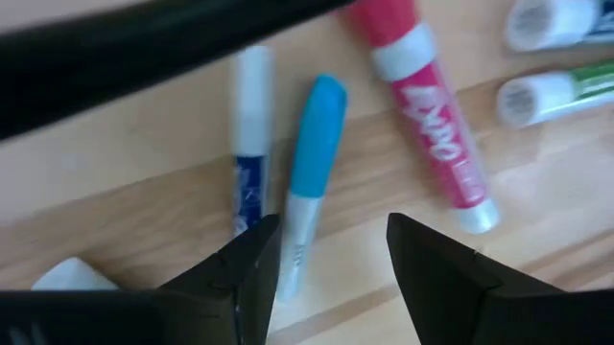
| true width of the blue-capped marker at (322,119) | 12 millimeters |
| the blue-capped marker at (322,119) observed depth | 92 millimeters |
